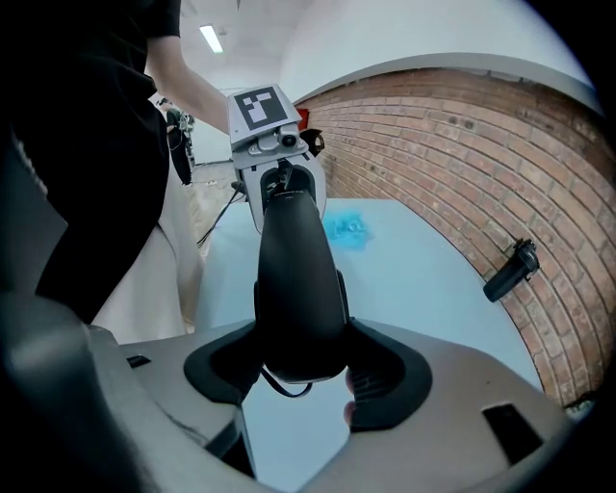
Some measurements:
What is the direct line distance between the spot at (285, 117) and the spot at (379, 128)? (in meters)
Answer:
0.868 meters
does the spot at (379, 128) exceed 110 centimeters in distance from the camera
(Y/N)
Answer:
N
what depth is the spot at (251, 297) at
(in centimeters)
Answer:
23.9 centimeters or so.
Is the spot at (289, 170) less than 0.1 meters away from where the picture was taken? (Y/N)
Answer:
N
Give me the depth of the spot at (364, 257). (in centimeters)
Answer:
I'd estimate 33.8 centimeters.
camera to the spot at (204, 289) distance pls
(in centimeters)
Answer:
23.4 centimeters from the camera.
